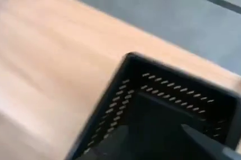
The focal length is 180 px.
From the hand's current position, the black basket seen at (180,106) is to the right.
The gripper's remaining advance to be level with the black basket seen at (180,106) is 9.8 cm.
